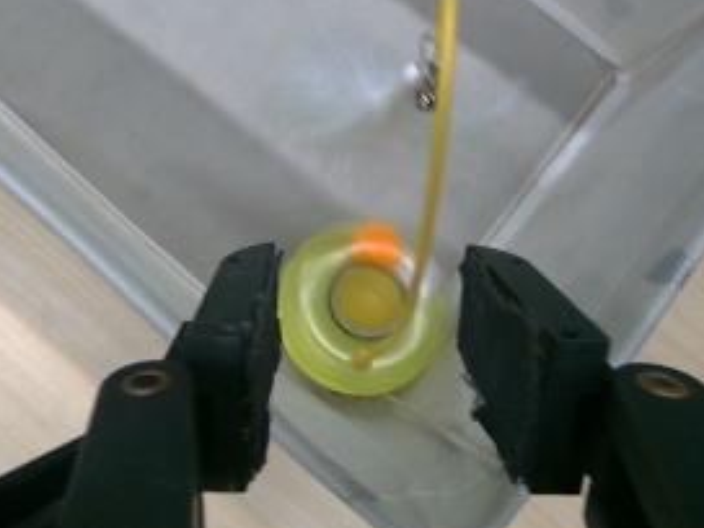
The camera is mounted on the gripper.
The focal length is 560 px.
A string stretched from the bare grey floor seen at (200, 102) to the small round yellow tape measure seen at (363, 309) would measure 17 centimeters.
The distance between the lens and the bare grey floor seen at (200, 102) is 34 centimeters.
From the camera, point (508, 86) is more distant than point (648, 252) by 19 centimeters.
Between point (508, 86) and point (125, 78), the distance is 24 centimeters.
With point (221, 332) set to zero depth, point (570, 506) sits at 26 centimeters.
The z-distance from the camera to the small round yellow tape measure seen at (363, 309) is 27 centimeters.
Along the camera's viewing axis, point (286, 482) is 32 centimeters out.
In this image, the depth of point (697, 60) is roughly 26 centimeters.
